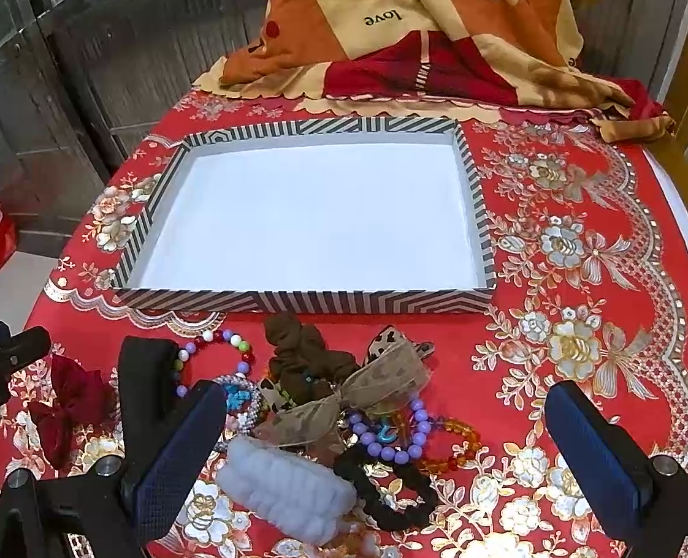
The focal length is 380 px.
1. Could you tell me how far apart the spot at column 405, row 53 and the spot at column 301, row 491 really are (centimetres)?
56.3 cm
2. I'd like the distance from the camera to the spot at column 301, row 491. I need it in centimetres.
19.4 cm
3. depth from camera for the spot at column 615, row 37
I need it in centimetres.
49.4 cm
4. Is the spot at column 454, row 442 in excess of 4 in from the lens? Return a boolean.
true
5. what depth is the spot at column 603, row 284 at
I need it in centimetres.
28.4 cm
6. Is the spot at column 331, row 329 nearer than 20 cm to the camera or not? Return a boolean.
false
